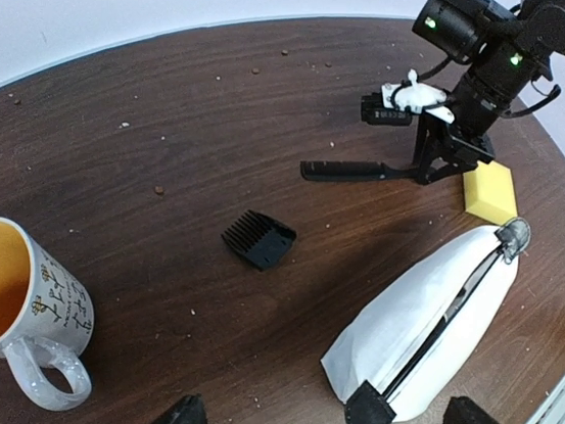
Hit the white pouch from its left side, as seen in the image: would it move toward the picture's middle?

No

With two side-by-side cameras at this spot, which would have the smaller pixel offset between views: the black comb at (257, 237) or the white pouch?

The black comb

With a dark bar growing down from the image's top, would the white pouch stay uncovered longer than the yellow sponge block at (489, 193)?

Yes

If the white pouch were nudged slightly to the right from the camera's view, would the white pouch and the black comb end up closer together or further apart?

Further apart

Does the white pouch fall short of being as close to the camera as the black comb?

No

If the black comb were exchanged with the yellow sponge block at (489, 193), would the black comb have to travel leftward in the camera's view?

No

